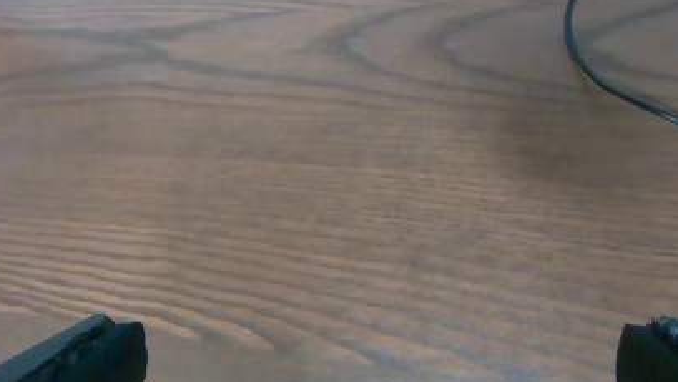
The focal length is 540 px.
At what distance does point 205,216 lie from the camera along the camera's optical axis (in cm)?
45.2

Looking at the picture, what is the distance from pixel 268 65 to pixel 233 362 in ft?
0.807

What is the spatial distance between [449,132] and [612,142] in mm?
117

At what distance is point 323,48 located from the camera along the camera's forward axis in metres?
0.464

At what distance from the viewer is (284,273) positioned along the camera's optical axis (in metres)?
0.416

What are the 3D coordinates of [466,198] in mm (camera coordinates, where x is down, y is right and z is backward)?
(5, 93, -388)

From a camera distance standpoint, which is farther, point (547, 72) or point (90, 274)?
point (90, 274)

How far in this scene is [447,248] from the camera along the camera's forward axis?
1.252 ft

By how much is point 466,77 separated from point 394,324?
195 mm

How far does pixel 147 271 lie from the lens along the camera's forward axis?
0.454 m

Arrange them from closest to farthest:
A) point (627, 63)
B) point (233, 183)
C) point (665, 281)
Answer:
point (665, 281), point (627, 63), point (233, 183)

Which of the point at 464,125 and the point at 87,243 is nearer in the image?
the point at 464,125

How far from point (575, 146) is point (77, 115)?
1.469ft

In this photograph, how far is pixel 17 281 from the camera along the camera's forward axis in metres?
0.493

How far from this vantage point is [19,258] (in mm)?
499

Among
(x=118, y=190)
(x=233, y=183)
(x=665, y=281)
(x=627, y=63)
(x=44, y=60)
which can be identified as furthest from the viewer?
(x=44, y=60)

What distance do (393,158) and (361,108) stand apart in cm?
5.2

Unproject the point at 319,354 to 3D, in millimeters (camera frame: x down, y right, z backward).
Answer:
(114, -12, -389)

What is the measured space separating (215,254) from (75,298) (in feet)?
0.422

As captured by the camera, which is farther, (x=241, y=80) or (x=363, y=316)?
(x=241, y=80)

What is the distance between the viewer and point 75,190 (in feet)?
1.650

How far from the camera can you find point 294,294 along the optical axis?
16.08 inches

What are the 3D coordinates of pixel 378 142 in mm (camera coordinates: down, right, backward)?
(-39, 31, -423)
